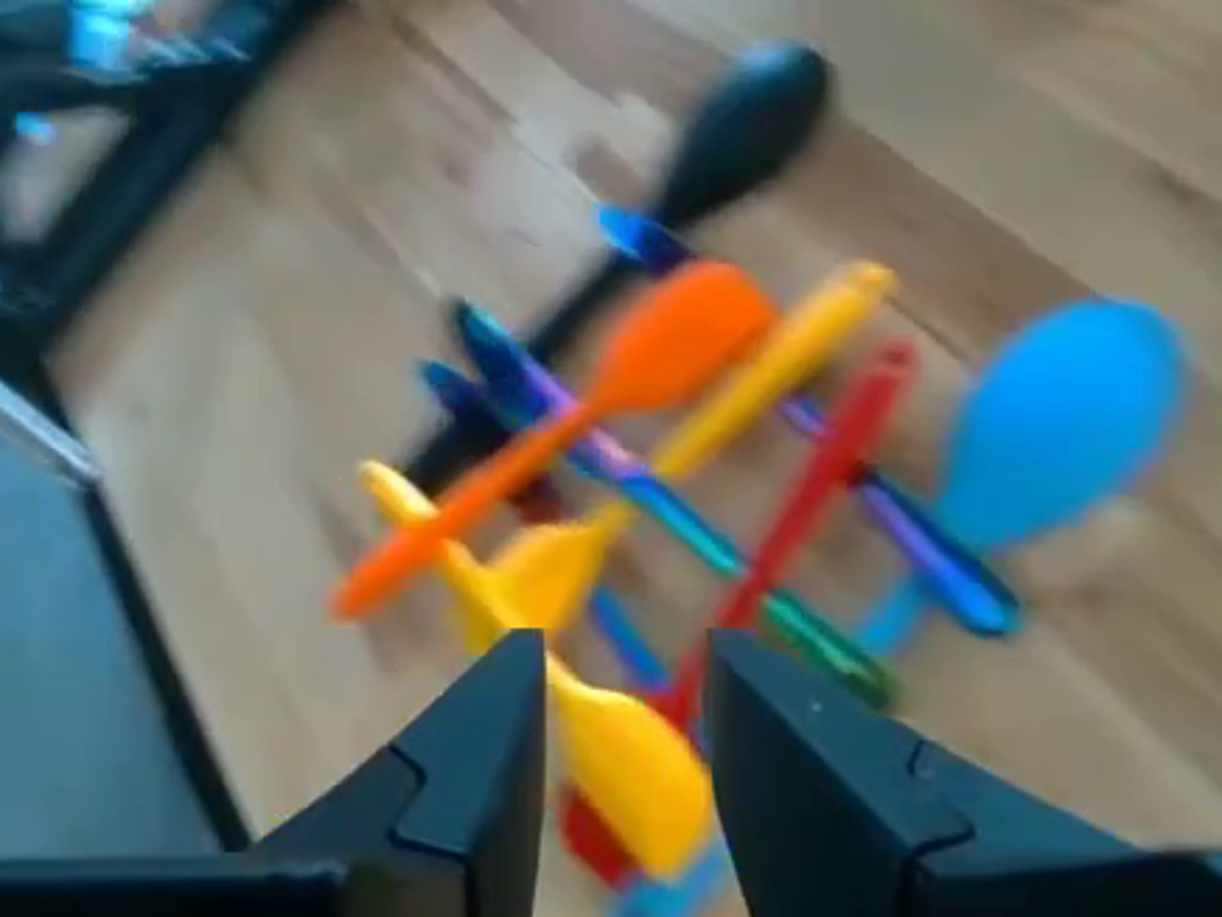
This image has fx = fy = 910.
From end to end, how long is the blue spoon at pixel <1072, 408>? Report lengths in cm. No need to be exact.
9
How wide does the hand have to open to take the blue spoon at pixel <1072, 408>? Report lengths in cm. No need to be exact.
6
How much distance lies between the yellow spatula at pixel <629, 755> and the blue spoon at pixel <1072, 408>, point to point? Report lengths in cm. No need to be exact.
18
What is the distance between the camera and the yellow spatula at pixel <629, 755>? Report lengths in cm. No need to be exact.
31
